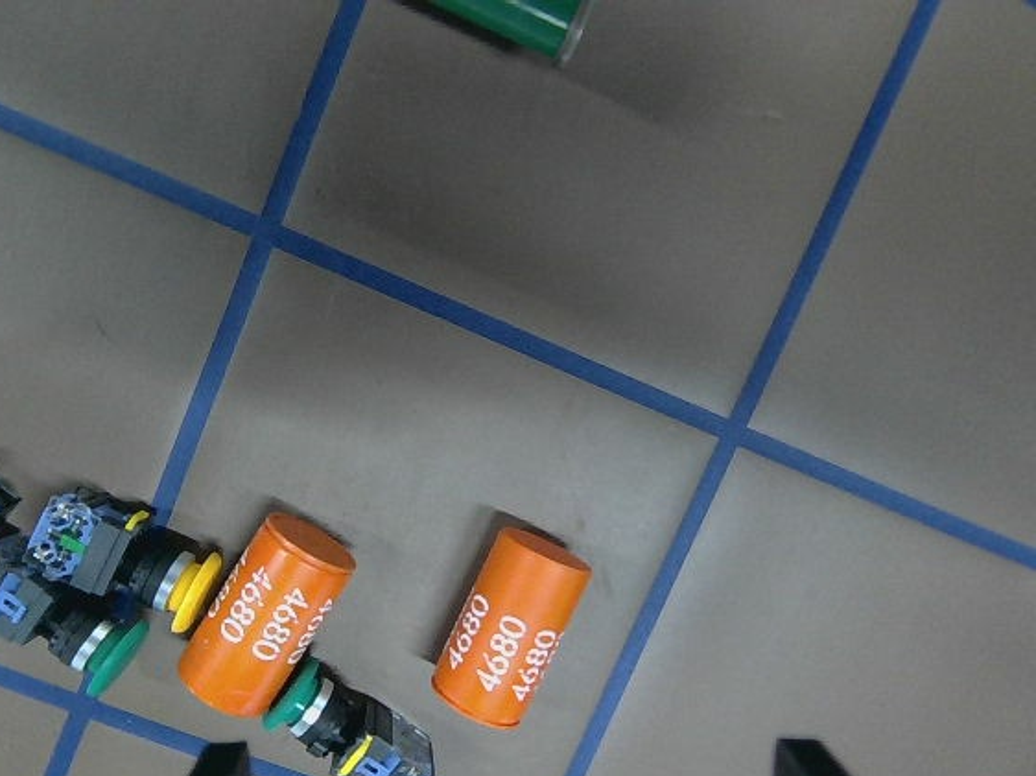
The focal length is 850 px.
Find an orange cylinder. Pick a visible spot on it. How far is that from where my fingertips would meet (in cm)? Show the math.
Where the fingertips would meet: pixel (517, 752), depth ≈ 16.0 cm
Orange cylinder: pixel (284, 585), depth ≈ 36.1 cm
Ahead = object depth - fingertip depth = 36.1 - 16.0 = 20.1 cm
Right of the fingertips ≈ -8.3 cm
Down from the fingertips ≈ 0.1 cm
Total distance = sqrt(ahead^2 + right^2 + down^2) = sqrt(20.1^2 + (-8.3)^2 + 0.1^2) = 21.7 cm
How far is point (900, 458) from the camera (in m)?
0.420
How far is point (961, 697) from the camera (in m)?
0.440
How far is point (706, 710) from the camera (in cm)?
43.1
